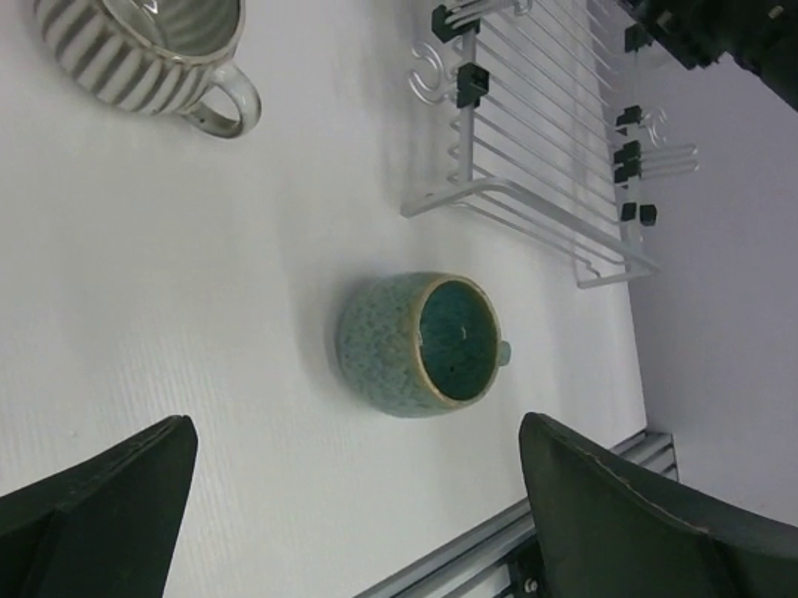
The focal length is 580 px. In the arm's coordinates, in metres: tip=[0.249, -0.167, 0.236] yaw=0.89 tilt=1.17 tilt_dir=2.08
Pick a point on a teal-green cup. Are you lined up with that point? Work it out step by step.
Teal-green cup: at (435, 321)
Going straight down, the gripper lands at: (94, 438)
Offset right in the image ≈ 0.231 m
Offset up in the image ≈ 0.092 m
Image right, in the arm's axes = (cos(yaw), sin(yaw)) = (cos(0.89), sin(0.89)) = (0.629, 0.777)
Image up, in the arm's axes = (-sin(yaw), cos(yaw)) = (-0.777, 0.629)
Move = offset right * image right + offset up * image up = 0.231 * (0.629, 0.777) + 0.092 * (-0.777, 0.629) = (0.074, 0.237) m
New position = tip + move = (0.249, -0.167) + (0.074, 0.237) = (0.323, 0.070) m
Length of the move = sqrt(0.074^2 + 0.237^2) = 0.248 m
Lined up (within 0.02 m)? 0.248 >= 0.02, so no
